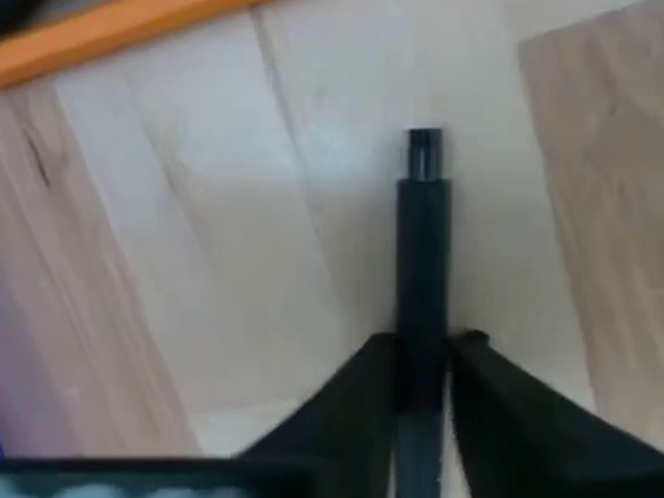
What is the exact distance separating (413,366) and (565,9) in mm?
65

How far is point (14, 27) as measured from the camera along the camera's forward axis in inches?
3.91

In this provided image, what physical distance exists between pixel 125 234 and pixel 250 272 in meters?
0.026

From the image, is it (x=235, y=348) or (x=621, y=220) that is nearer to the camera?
(x=621, y=220)

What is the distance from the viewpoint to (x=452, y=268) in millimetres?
96

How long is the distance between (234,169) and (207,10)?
0.026 metres

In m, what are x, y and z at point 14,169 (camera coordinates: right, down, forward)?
(-0.060, -0.015, 0.108)

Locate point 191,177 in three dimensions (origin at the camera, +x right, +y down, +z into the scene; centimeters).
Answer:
(-2.5, -1.3, 10.1)

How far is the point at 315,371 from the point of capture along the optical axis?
0.347ft

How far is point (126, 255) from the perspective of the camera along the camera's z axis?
0.353 ft

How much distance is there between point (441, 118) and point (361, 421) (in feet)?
0.168

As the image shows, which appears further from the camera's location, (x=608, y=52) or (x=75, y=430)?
(x=75, y=430)

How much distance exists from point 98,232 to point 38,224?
12 millimetres

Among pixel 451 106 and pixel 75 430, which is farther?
pixel 75 430

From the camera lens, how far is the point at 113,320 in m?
0.112

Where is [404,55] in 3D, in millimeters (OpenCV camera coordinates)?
(12, -32, 89)

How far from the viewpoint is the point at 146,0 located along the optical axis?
92 mm

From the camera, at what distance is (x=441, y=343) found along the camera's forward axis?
0.318 ft

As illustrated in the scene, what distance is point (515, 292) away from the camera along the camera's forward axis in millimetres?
94

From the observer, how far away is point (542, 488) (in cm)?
5.9

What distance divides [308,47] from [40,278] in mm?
71
